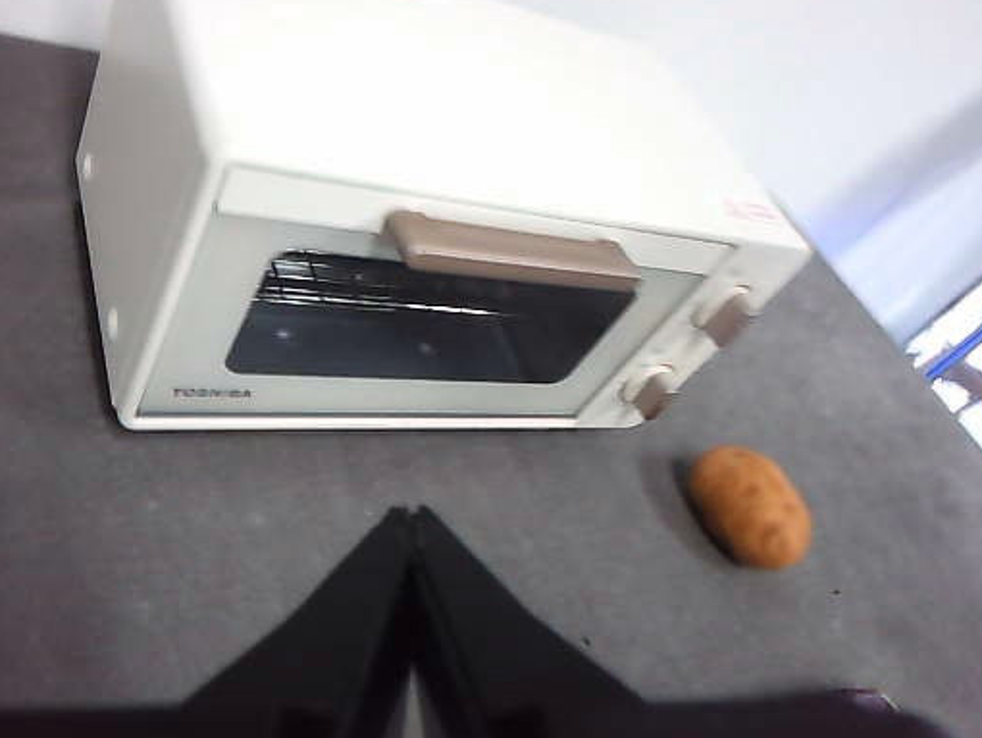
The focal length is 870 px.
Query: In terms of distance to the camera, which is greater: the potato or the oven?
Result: It would be the potato.
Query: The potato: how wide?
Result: Probably around 67 millimeters.
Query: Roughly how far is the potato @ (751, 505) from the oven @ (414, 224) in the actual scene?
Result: 349 millimeters
